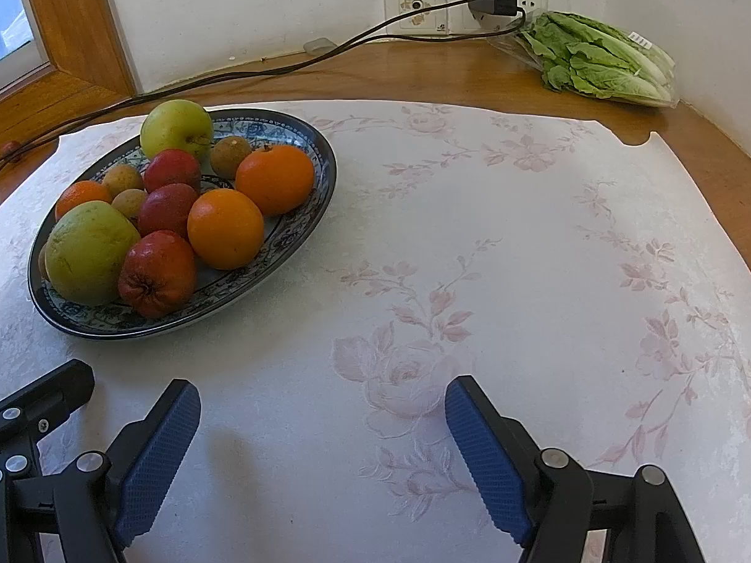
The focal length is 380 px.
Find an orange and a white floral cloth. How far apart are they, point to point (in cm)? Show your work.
Orange: at (225, 225), depth ≈ 14.7 cm
White floral cloth: at (561, 264), depth ≈ 15.3 cm
Offset across the image ≈ 15.0 cm
Depth offset = 15.3 - 14.7 = 0.6 cm
Straight-line distance = sqrt(offset across the image^2 + depth offset^2) = sqrt(15.0^2 + 0.6^2) = 15.0 cm
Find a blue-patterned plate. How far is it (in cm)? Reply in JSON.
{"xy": [108, 323], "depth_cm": 14.5}
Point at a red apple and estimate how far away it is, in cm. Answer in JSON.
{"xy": [156, 281], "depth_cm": 13.0}
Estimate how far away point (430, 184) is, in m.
0.200
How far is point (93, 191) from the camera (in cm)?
16.9
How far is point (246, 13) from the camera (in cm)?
37.2
